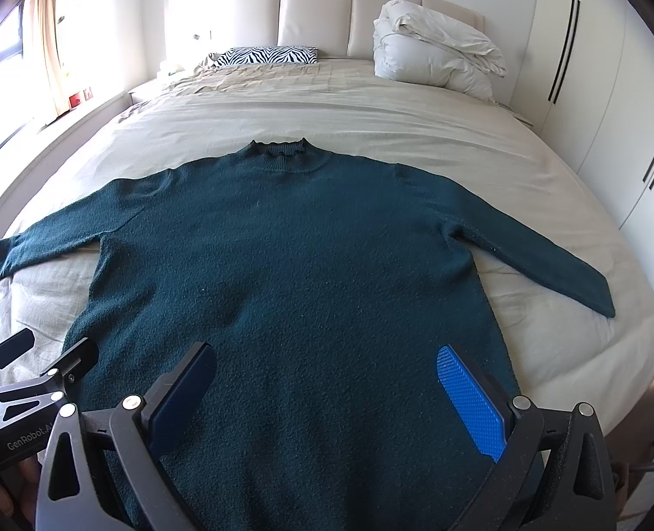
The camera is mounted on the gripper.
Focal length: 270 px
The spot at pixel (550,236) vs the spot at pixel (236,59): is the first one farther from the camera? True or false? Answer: False
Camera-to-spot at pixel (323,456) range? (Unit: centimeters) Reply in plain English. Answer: Somewhere near 20.8 cm.
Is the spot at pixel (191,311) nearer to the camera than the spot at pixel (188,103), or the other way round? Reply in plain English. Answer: the spot at pixel (191,311)
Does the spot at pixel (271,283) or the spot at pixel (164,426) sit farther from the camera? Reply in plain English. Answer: I'd go with the spot at pixel (271,283).
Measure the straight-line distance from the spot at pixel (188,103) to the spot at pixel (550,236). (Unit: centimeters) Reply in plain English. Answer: The distance is about 113.5 cm.
